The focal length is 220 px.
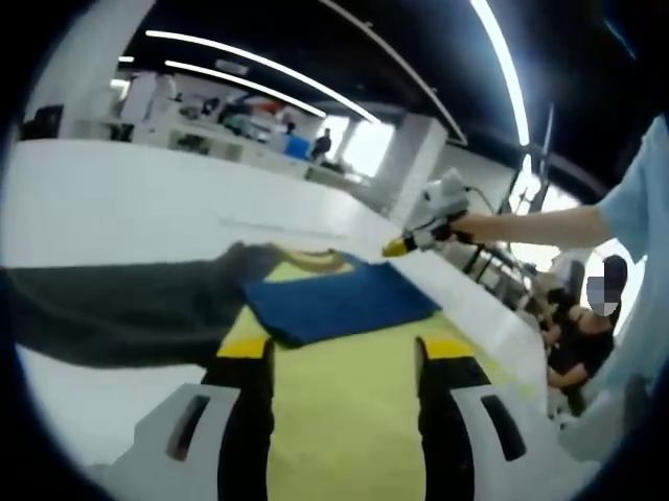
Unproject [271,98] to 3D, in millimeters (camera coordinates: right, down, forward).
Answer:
(-1916, -3916, 4748)

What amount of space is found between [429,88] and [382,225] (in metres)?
3.335

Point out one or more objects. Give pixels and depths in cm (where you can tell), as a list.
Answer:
- dark grey sleeve (115, 308)
- garment (340, 303): 26.2 cm

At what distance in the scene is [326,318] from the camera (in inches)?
8.85

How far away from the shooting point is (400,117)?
14.339 ft

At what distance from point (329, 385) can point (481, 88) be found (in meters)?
3.686

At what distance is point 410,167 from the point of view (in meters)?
4.041

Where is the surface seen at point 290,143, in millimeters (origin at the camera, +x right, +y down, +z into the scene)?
(-645, -1240, 2444)

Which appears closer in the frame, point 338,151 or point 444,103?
point 444,103

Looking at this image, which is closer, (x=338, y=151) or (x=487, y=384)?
(x=487, y=384)

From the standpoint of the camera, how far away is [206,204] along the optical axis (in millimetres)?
353

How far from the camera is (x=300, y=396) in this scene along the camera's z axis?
13.4 cm

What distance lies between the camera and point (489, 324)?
0.402 meters

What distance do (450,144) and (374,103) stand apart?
2.013 metres

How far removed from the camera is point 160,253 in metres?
0.188

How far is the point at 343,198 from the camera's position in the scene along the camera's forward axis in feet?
3.340

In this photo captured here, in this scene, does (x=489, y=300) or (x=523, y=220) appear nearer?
(x=523, y=220)

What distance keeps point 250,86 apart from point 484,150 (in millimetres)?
5927
